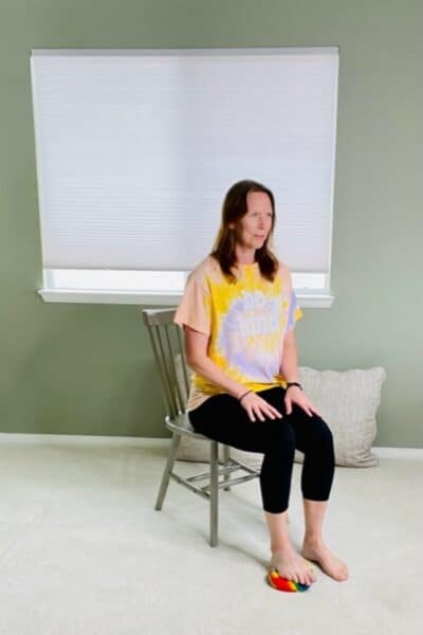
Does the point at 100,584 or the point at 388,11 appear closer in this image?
the point at 100,584

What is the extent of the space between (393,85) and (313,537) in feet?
6.36

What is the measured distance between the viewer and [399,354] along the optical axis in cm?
271

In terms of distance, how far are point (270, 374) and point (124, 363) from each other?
1024 millimetres

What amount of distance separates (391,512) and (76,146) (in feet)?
6.98

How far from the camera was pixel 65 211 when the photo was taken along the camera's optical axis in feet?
8.89

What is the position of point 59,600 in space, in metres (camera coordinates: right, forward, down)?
(-0.46, 1.71, 0.87)

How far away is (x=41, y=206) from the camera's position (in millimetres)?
2721

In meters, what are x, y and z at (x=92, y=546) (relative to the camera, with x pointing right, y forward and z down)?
(-0.42, 1.99, 0.82)

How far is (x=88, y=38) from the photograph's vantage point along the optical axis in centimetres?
255

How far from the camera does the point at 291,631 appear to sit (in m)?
1.58

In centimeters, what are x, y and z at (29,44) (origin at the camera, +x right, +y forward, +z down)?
(-84, 259, -126)

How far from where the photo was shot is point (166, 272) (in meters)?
2.75

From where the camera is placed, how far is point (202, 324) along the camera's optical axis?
1.93 m

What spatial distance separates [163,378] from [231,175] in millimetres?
1029

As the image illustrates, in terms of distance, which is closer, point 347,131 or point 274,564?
point 274,564

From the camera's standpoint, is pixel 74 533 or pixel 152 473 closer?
pixel 74 533

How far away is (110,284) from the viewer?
2.81 m

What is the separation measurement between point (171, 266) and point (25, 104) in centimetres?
102

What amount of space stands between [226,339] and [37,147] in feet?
4.73

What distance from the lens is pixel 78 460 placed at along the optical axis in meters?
2.71
